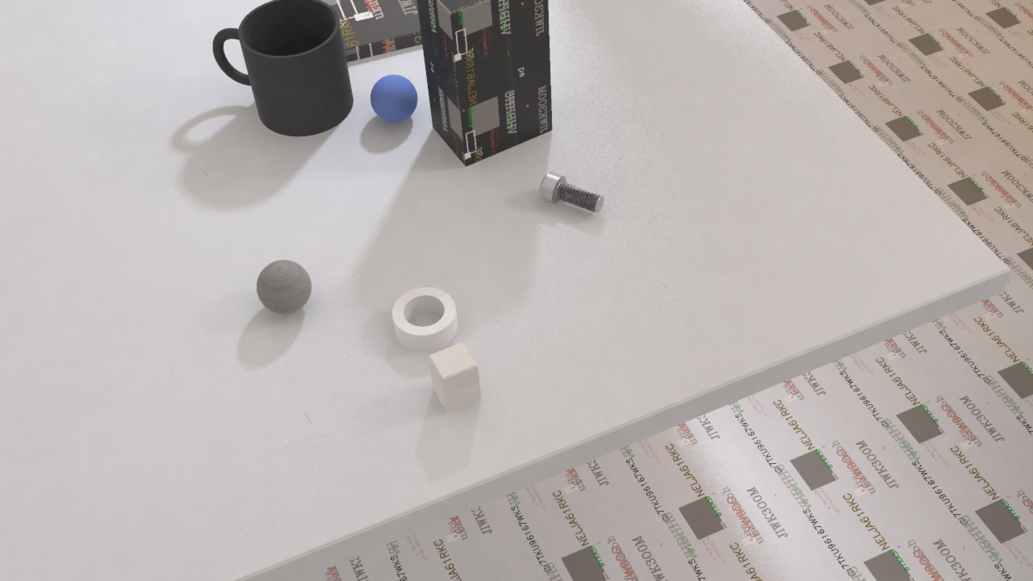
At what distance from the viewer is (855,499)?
64.65 inches

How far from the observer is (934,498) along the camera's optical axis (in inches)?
64.47

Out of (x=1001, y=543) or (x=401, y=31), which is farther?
(x=1001, y=543)

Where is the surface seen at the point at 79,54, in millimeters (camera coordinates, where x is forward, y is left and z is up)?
(1242, 431, 233)

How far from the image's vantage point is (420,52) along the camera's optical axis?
1.22 metres

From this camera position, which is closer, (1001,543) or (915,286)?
(915,286)

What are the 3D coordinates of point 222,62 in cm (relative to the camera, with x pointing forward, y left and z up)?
(115.5, 27.0, 20.9)

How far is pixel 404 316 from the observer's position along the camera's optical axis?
98.0 centimetres

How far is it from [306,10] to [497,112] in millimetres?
211

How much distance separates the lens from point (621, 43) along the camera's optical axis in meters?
1.21

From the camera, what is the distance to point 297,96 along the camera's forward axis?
111.1 centimetres

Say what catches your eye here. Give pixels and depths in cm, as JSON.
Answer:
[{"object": "block", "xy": [454, 377], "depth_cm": 90.4}]

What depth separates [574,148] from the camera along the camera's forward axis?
44.02 inches

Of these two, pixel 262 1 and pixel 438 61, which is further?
pixel 262 1

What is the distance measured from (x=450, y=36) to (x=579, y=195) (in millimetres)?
168

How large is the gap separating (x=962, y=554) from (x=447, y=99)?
940 millimetres

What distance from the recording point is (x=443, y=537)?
1633 mm

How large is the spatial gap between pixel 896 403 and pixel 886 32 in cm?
84.5
